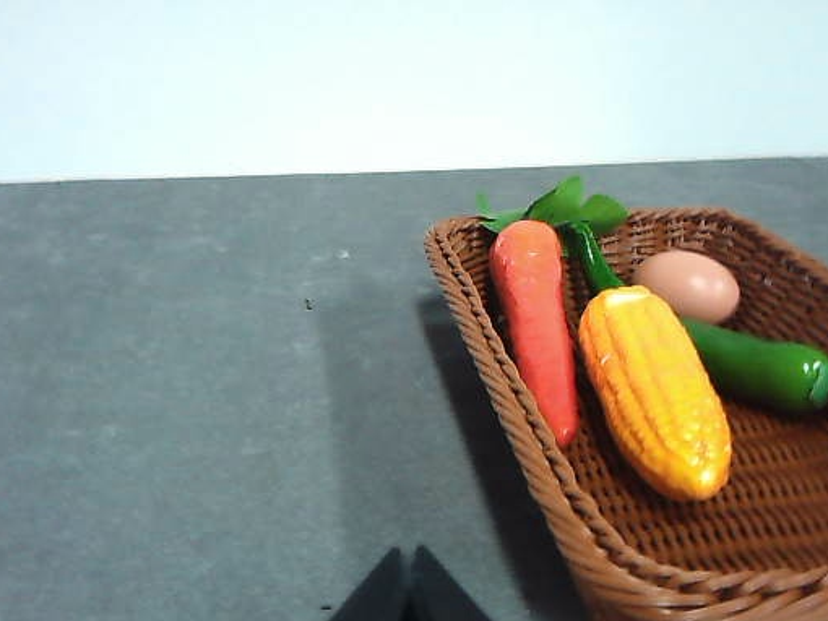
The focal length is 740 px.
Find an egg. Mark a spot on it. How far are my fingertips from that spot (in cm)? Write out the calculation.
Where the fingertips would meet: pixel (416, 566), depth ≈ 12.3 cm
Egg: pixel (687, 286), depth ≈ 40.6 cm
Forward = object depth - fingertip depth = 40.6 - 12.3 = 28.3 cm
Right of the fingertips ≈ 15.1 cm
Down from the fingertips ≈ -8.7 cm
Distance = √(forward² + right² + down²) = √(28.3² + 15.1² + (-8.7)²) = 33.2 cm
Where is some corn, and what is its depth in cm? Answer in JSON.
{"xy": [655, 391], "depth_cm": 29.8}
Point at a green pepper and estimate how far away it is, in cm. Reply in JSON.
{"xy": [755, 364], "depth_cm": 34.7}
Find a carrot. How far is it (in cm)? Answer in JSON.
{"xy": [536, 315], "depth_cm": 36.6}
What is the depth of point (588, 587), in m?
0.206
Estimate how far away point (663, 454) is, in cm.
28.0
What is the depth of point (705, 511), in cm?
30.3
